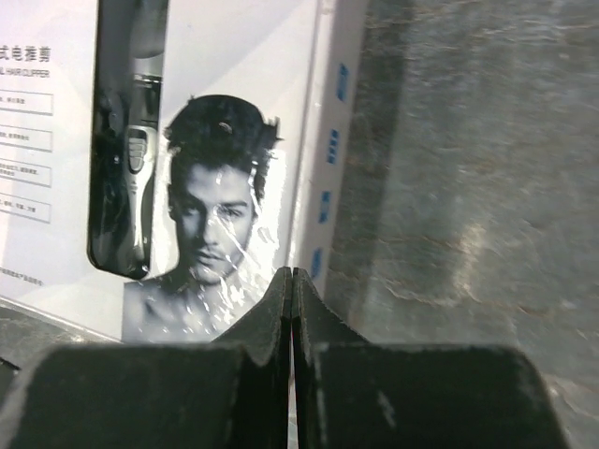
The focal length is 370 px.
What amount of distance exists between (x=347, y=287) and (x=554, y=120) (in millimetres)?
133

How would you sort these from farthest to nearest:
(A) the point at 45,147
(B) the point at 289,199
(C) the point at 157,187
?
(A) the point at 45,147 → (C) the point at 157,187 → (B) the point at 289,199

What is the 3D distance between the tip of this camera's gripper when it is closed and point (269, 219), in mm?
28

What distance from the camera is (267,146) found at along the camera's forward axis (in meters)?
0.16

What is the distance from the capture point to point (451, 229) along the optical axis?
19.1cm

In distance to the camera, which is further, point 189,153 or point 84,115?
point 84,115

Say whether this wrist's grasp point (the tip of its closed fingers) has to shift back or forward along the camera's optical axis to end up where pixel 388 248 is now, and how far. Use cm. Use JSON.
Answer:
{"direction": "forward", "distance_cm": 5.5}

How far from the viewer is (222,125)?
0.16m

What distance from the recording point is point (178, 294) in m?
0.18

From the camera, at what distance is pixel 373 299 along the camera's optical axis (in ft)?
0.69

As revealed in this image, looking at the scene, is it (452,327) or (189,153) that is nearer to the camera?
(189,153)

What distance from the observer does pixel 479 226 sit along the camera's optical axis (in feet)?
0.61

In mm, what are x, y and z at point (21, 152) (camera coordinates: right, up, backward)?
(-161, 42, -211)

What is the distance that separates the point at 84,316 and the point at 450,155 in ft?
0.72

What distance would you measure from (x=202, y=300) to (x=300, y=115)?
3.85 inches

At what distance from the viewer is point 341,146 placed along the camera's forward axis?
19.1 cm

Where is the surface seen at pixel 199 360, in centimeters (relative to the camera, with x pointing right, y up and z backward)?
(-0.9, -1.2, -3.3)

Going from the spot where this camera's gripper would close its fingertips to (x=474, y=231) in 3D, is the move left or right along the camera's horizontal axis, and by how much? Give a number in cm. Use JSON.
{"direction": "right", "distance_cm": 9.3}

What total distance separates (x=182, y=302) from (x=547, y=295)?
181 mm

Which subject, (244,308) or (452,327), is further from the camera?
(452,327)

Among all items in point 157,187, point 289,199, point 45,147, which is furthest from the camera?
point 45,147

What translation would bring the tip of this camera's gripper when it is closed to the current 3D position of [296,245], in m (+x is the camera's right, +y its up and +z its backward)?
(0.001, 0.012, -0.010)

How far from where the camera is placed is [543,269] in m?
0.18

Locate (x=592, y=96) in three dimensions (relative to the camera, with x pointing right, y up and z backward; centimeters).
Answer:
(13.4, 5.8, -16.4)

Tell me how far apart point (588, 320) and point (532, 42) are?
0.443 ft

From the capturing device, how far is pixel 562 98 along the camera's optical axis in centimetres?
16.8

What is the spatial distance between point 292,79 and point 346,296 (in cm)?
12.4
